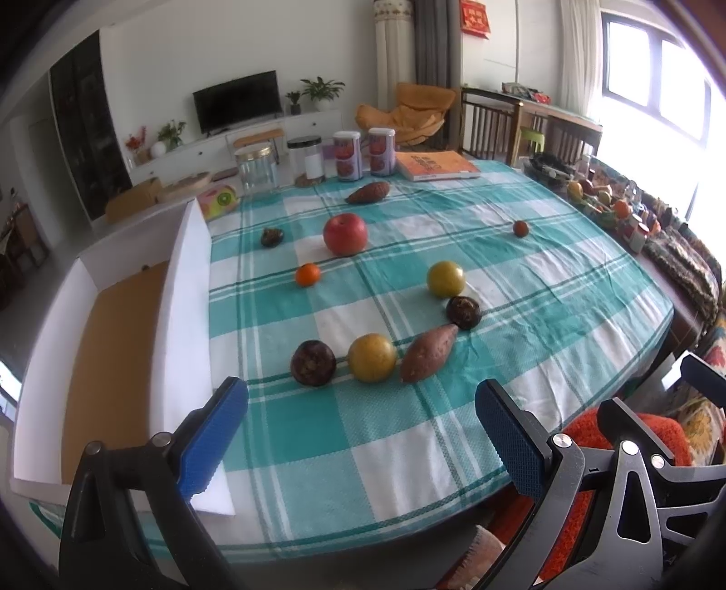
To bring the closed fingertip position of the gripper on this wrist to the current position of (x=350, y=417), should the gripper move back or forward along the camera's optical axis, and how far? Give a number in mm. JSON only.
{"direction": "forward", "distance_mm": 122}

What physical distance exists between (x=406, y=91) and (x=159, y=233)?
2.52 m

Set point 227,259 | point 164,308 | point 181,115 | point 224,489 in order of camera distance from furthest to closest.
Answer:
point 181,115 → point 227,259 → point 164,308 → point 224,489

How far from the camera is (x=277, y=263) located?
1.397 ft

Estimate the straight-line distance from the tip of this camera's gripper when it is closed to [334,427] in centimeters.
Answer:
14.6

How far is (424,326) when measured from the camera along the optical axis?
0.33 meters

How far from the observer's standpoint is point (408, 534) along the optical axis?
18.2 centimetres

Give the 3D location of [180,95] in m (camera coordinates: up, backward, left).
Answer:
(2.066, -1.817, 1.809)

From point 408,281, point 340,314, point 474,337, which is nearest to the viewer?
point 474,337

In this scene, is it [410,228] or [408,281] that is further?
[410,228]

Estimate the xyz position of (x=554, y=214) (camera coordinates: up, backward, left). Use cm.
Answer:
(20.3, -52.1, -46.0)

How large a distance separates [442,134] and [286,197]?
7.682ft

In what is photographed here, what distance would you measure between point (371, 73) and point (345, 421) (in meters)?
3.25

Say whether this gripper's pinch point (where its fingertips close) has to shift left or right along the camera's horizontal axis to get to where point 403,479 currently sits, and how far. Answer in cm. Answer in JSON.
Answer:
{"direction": "right", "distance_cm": 3.8}

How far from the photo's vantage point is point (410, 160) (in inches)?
26.06

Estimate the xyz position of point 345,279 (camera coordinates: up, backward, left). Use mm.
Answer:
(29, -389, 19)

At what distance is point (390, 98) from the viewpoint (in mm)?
2281

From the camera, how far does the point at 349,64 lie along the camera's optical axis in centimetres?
215.3

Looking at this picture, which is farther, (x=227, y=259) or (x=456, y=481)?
(x=227, y=259)

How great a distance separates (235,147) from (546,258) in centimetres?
283.7

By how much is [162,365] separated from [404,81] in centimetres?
301.1

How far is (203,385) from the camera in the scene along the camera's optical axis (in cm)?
25.7

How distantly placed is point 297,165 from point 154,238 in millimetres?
367

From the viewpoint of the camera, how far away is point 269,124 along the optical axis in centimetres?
226.5

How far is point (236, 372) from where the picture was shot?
29.1cm

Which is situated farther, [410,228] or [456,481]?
[410,228]

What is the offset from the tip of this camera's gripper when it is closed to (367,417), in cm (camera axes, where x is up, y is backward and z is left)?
(-7.7, -12.1, -0.8)
